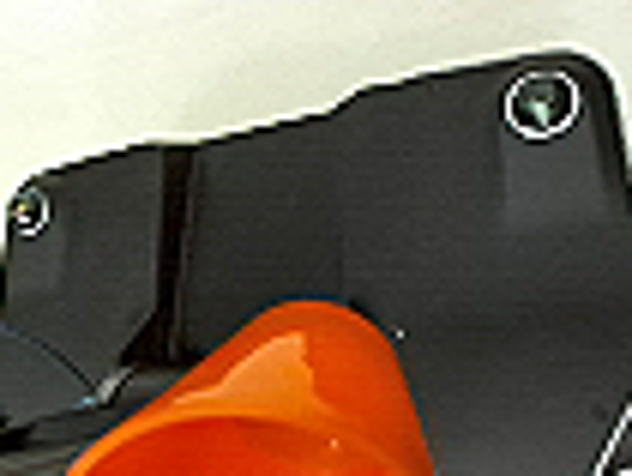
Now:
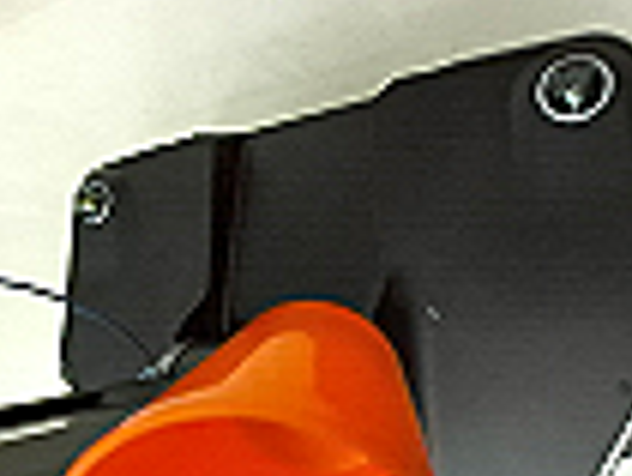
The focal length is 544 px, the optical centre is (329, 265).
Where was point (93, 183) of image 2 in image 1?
[29, 192]
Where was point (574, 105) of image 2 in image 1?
[543, 123]
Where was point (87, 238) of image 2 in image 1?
[20, 251]
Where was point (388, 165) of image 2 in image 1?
[352, 179]
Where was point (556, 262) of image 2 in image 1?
[527, 281]
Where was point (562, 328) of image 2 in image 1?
[534, 350]
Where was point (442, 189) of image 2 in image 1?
[409, 205]
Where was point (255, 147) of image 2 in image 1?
[209, 158]
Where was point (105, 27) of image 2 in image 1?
[48, 30]
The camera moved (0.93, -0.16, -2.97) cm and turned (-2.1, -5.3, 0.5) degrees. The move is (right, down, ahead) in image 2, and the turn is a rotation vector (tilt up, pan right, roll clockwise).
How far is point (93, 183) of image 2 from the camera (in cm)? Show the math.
In image 1: (29, 192)
Lens distortion: small
Corrected for the turn = (29, 192) rotated by (2.1, 5.3, -0.5) degrees = (90, 178)
Disparity in y = 178 - 183 = -5 px, too small to triangulate
Depth by eye ≈ 67.5 cm
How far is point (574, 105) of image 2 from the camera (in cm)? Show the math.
In image 1: (543, 123)
Lens distortion: small
Corrected for the turn = (543, 123) rotated by (2.1, 5.3, -0.5) degrees = (605, 93)
Disparity in x = 605 - 574 = 31 px
Pixels from centre = 605 - 329 = 276 px
Depth = (focal length * move right - pixels from centre * move ahead) / disparity = (544 * 0.93 - 276 * (-2.97)) / 31 = (505.92 - (-819.72)) / 31 = 1325.64 / 31 = 42.8 cm
